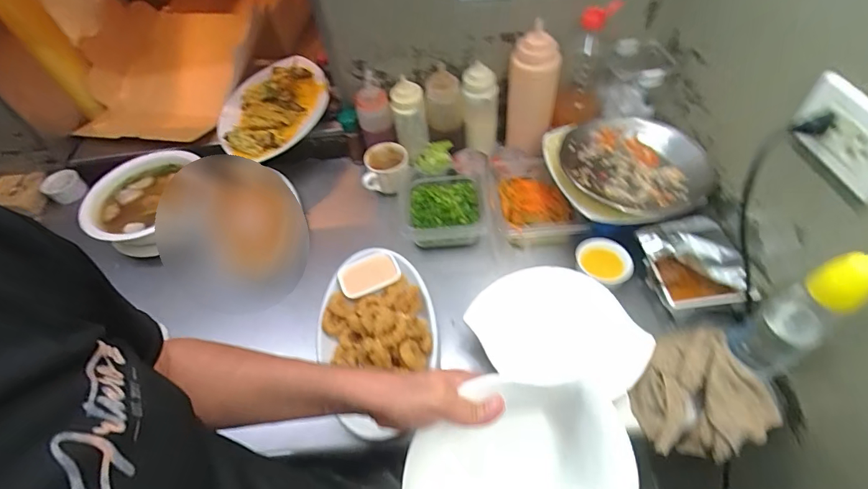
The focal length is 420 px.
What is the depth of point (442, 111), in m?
0.741
